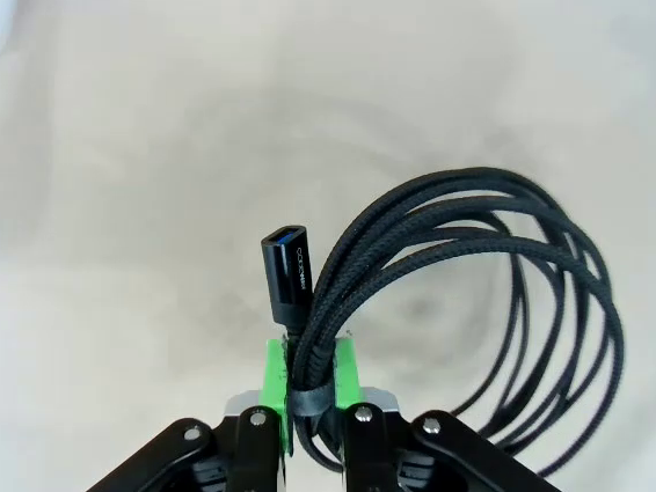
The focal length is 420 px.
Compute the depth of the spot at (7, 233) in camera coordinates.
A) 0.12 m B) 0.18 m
B) 0.18 m
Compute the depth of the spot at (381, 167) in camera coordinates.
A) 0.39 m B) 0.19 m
B) 0.19 m
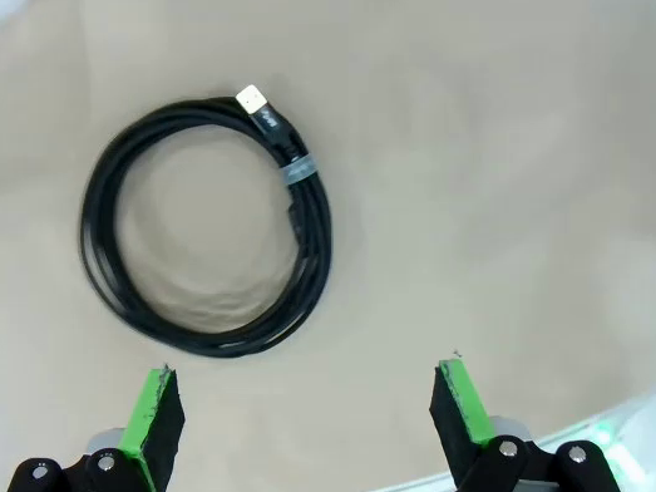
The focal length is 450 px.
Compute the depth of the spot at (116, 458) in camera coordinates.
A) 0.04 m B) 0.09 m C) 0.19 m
B) 0.09 m
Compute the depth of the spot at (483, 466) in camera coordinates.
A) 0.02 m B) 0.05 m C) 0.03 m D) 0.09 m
D) 0.09 m
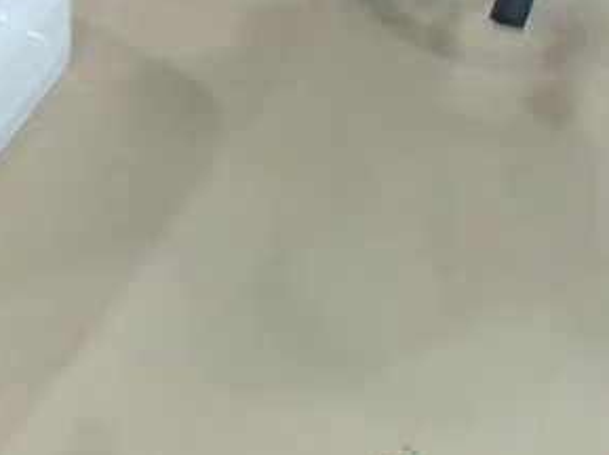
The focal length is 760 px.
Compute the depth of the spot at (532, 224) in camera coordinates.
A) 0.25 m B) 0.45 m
B) 0.45 m
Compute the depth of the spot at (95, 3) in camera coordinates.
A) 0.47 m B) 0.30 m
A) 0.47 m
